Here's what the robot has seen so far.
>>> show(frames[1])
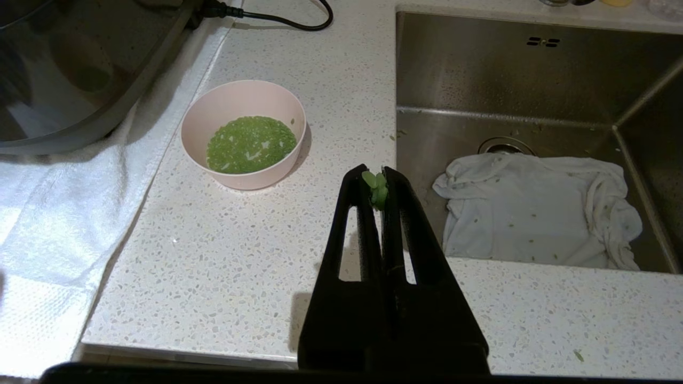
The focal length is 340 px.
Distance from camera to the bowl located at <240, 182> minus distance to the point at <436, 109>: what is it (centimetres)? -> -33.1
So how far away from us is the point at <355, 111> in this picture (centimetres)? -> 38.8
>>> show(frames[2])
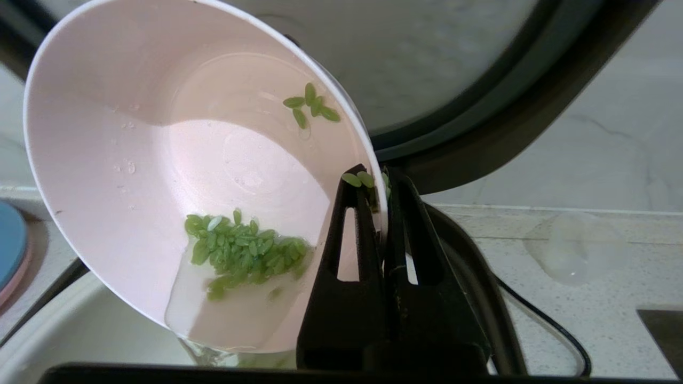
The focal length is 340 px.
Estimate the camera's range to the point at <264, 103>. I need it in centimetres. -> 14.5
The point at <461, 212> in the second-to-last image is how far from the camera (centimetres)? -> 54.8
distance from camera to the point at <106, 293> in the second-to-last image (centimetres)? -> 28.8
